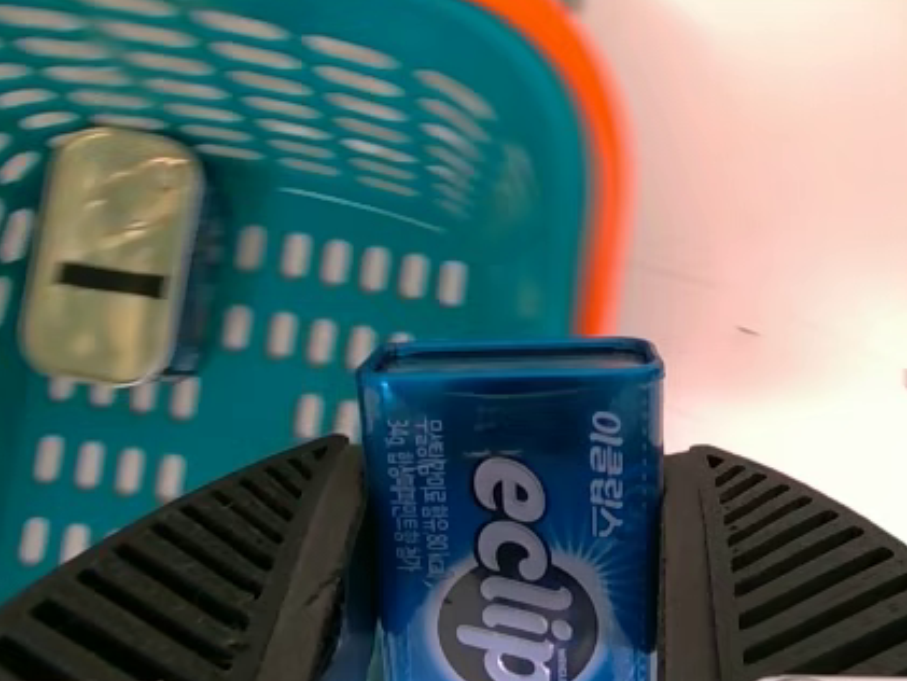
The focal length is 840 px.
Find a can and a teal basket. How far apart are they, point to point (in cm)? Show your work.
Can: pixel (126, 253), depth ~ 33.0 cm
Teal basket: pixel (393, 143), depth ~ 31.3 cm
Difference across the image ~ 11.6 cm
Depth difference = 33.0 - 31.3 = 1.7 cm
Straight-line distance = sqrt(difference across the image**2 + depth difference**2) = sqrt(11.6**2 + 1.7**2) = 11.7 cm
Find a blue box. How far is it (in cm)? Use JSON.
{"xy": [513, 455], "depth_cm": 11.0}
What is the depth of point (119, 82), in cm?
29.9
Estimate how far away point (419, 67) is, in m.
0.249
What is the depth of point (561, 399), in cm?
10.8
